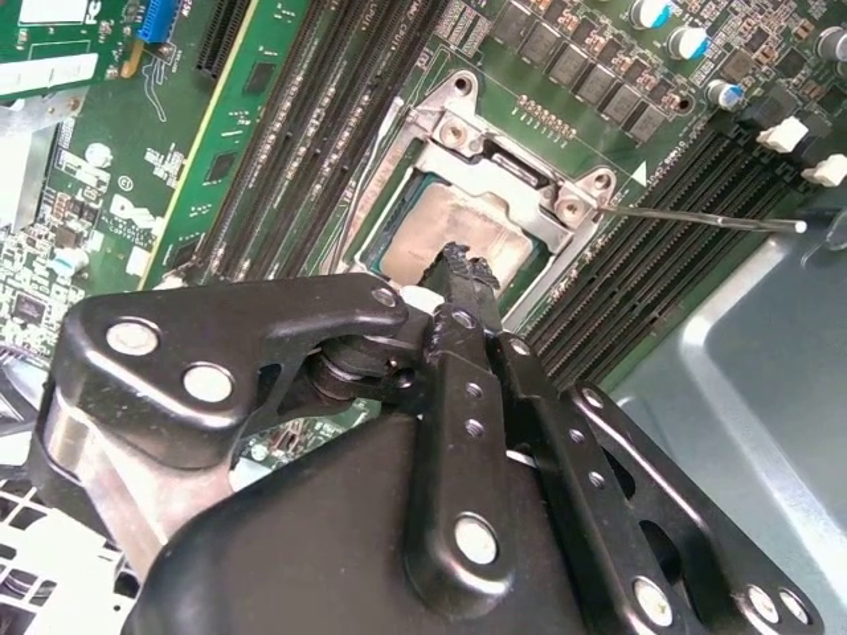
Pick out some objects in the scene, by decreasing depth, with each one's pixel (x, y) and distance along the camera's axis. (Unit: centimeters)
- green motherboard: [220, 140]; 15.0 cm
- green RAM module: [257, 57]; 13.9 cm

